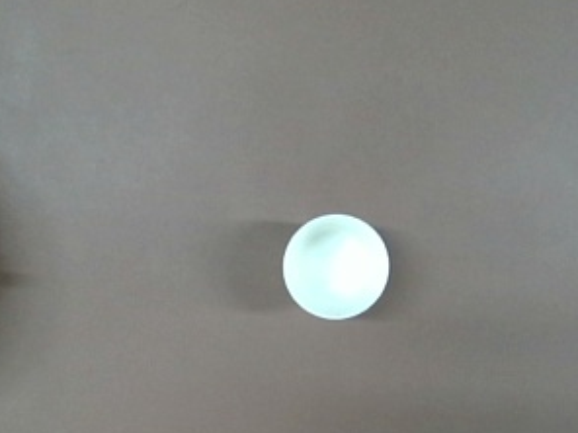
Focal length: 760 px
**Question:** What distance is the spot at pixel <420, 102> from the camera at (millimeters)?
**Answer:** about 643 mm

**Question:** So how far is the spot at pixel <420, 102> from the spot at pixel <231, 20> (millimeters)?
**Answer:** about 169 mm

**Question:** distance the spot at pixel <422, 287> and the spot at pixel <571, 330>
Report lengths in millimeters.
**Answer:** about 132 mm

